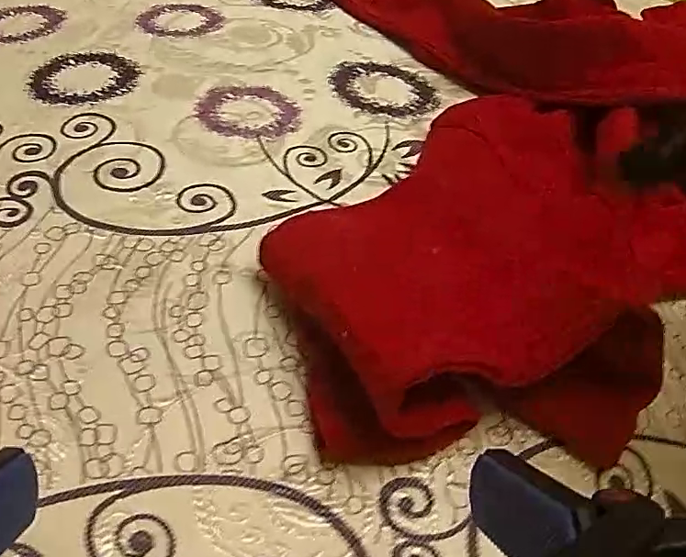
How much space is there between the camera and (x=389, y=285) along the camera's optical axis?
25.2cm

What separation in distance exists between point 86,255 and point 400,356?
13.7 cm

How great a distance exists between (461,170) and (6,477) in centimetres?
25.8

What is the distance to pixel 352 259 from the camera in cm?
26.0

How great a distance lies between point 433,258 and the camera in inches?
10.64

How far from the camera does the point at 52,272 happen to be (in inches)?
10.17

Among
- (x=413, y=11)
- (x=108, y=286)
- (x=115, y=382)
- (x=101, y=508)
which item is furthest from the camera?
(x=413, y=11)

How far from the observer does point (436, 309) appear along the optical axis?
0.815ft

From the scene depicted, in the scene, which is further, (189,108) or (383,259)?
(189,108)

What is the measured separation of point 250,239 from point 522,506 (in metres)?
0.196

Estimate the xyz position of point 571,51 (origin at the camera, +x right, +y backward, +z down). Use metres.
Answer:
(0.141, -0.379, -0.135)

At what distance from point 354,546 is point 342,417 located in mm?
47

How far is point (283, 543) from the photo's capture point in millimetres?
196

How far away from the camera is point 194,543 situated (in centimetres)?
19.0

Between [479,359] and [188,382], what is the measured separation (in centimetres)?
10.2

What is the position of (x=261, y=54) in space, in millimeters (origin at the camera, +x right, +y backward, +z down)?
(-50, -416, -143)

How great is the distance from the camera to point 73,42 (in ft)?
1.316

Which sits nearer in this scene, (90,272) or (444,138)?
(90,272)

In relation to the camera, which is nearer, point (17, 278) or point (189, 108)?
point (17, 278)

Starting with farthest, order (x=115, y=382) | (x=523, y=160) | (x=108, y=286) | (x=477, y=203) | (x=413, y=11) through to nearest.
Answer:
1. (x=413, y=11)
2. (x=523, y=160)
3. (x=477, y=203)
4. (x=108, y=286)
5. (x=115, y=382)

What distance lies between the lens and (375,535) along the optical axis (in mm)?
203

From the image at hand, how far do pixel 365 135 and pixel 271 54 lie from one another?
103 mm

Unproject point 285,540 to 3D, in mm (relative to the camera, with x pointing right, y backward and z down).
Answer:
(-16, -197, 80)
